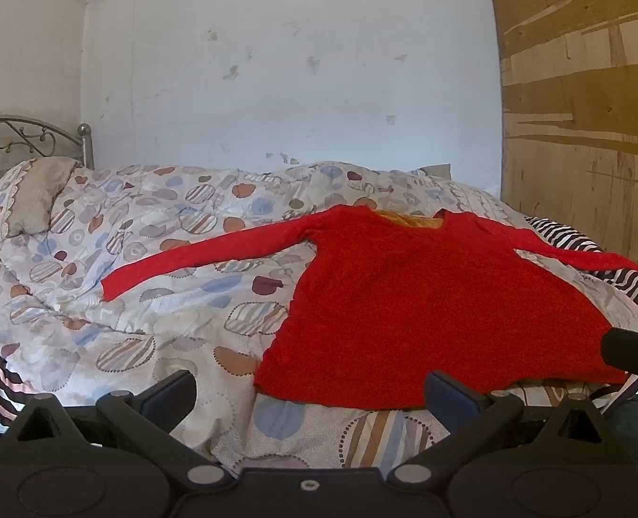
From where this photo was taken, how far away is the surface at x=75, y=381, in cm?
approx. 32.1 centimeters
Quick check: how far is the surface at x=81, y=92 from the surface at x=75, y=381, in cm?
approx. 210.6 centimeters
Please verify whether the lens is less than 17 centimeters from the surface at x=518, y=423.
yes
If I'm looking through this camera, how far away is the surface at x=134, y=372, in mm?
approx. 330 millimeters
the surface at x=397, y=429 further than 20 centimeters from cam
yes
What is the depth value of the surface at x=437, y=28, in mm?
approx. 1480 millimeters
